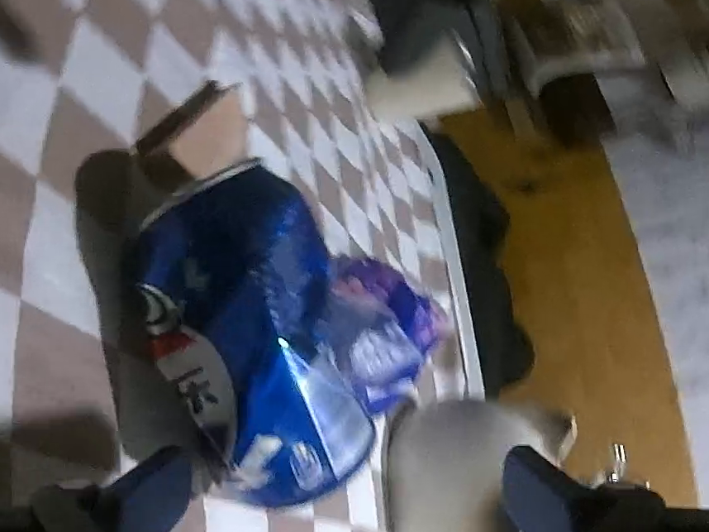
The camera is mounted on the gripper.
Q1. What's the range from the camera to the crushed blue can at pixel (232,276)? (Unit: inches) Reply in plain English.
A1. The z-distance from the camera to the crushed blue can at pixel (232,276) is 6.8 in.

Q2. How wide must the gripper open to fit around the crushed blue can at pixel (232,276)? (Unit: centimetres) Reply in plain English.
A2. The span of the crushed blue can at pixel (232,276) from edge to edge is 5.3 cm.

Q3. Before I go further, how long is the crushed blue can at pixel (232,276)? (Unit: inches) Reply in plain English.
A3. The longest side of the crushed blue can at pixel (232,276) is approximately 4.1 in.

